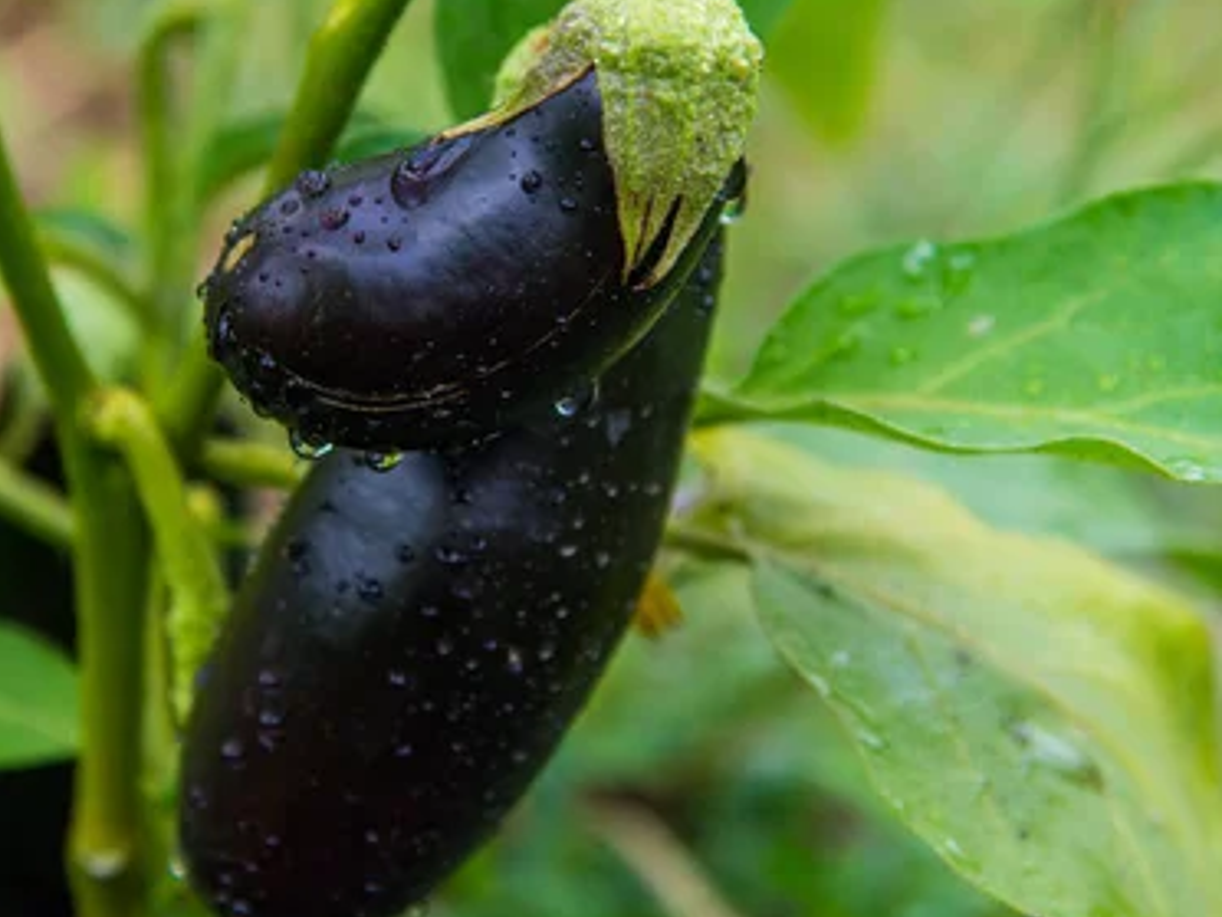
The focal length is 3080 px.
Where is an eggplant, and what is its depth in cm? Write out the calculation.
Position in the image: (425, 649)
Endpoints: (215, 912), (721, 228)
Size in the image = sqrt((721 - 215)^2 + (912 - 228)^2) = 851 px
Real size ≈ 12.9 cm
Depth = focal length * real size / size in the image = 3080 * 12.9 / 851 = 46.7 cm
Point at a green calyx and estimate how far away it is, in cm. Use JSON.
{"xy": [648, 31], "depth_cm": 40.6}
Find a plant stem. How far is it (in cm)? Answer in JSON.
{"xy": [90, 497], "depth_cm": 51.1}
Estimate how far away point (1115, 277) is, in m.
0.49
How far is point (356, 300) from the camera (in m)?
0.41
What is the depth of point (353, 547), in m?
0.46
